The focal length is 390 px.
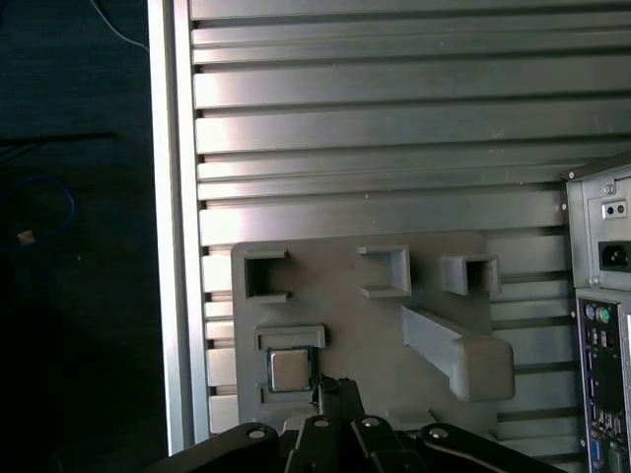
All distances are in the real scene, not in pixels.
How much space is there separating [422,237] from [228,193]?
0.171 m

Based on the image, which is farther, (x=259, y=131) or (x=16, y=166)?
(x=16, y=166)

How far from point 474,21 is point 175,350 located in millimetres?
391

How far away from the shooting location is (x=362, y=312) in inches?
12.94

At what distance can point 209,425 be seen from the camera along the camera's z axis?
1.084ft

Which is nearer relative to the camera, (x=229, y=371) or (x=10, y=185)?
(x=229, y=371)

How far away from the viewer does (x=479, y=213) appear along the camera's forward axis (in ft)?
1.117

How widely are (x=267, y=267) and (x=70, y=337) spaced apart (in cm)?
111.6

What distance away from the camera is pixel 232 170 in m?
0.337

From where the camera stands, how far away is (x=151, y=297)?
1163mm

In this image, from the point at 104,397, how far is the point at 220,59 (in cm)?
116.9

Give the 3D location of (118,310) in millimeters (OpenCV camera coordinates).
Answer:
(-592, 209, 1163)

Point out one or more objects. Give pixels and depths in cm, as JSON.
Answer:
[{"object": "ribbed aluminium table", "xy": [375, 99], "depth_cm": 34.2}, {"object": "grey moulded holder plate", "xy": [394, 326], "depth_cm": 32.9}]

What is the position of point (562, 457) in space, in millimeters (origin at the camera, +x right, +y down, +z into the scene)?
(215, 189, 336)

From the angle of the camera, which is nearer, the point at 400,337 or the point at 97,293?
the point at 400,337

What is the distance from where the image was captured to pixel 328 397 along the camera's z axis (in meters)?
0.145

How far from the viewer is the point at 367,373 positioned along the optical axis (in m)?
0.328

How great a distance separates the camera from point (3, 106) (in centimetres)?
117.6
